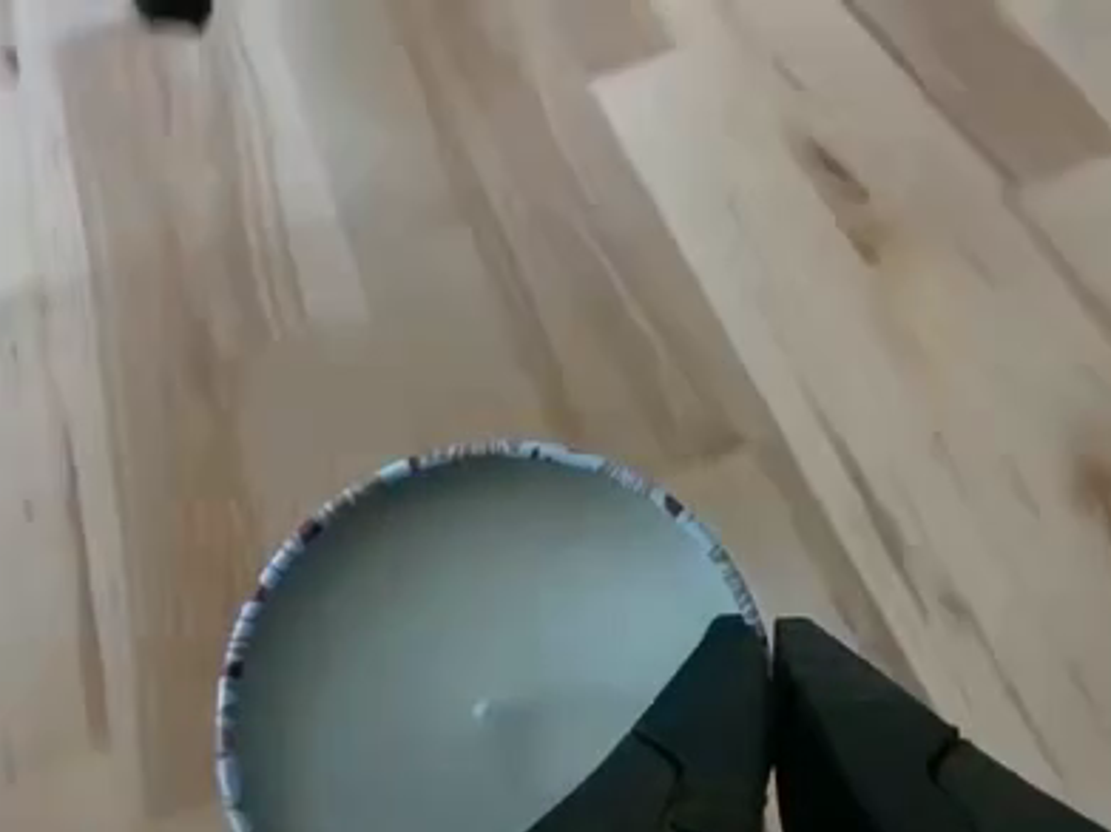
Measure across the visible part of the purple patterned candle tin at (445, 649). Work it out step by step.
True size ~ 5.6 cm
Endpoints: (233, 830), (645, 481)
Size in the image = sqrt((645 - 233)**2 + (830 - 481)**2) = 540 px
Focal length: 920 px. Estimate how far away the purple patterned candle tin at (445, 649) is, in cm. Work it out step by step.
Distance = focal length * true size / size in the image = 920 * 5.6 / 540 = 9.5 cm
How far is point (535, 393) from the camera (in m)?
0.246
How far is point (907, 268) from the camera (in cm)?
25.4
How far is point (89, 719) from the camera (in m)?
0.216
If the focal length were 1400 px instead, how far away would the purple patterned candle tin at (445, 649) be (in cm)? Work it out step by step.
Distance = focal length * true size / size in the image = 1400 * 5.6 / 540 = 14.5 cm
